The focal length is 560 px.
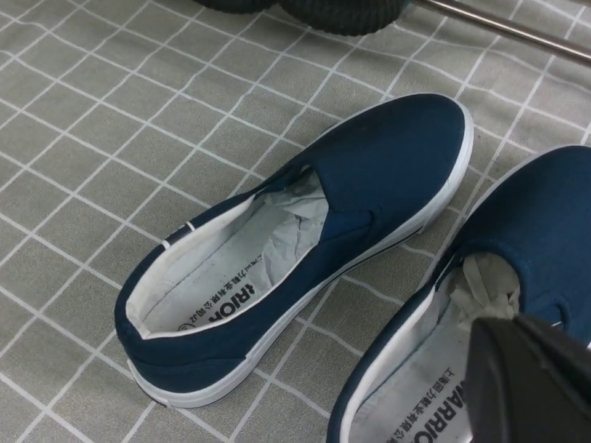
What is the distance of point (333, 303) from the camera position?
0.345 meters

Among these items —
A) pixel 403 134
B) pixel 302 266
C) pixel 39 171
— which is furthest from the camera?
pixel 39 171

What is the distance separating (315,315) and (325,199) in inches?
3.05

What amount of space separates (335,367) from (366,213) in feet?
0.298

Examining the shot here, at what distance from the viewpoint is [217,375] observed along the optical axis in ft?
0.895

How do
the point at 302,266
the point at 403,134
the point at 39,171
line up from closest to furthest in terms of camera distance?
the point at 302,266, the point at 403,134, the point at 39,171

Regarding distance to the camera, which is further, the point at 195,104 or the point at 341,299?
the point at 195,104

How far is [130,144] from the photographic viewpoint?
0.431m

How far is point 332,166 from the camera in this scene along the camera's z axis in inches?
12.26

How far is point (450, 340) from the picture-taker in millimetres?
301

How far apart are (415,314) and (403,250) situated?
98 millimetres

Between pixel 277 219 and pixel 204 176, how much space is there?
0.339 feet

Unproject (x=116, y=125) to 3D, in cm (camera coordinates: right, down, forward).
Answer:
(-14.3, -7.6, 44.4)

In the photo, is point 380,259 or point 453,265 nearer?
point 453,265

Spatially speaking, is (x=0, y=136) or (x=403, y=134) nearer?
(x=403, y=134)

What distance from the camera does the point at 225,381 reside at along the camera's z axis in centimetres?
28.2

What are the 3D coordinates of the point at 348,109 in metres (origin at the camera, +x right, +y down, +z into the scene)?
(0.041, -0.088, 0.439)

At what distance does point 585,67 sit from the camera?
1.466ft

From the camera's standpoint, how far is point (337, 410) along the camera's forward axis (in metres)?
0.239

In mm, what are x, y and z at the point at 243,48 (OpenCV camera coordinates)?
(-45, -150, 487)

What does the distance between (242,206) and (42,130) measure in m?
0.232

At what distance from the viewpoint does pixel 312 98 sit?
448 millimetres

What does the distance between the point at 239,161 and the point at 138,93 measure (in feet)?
0.384
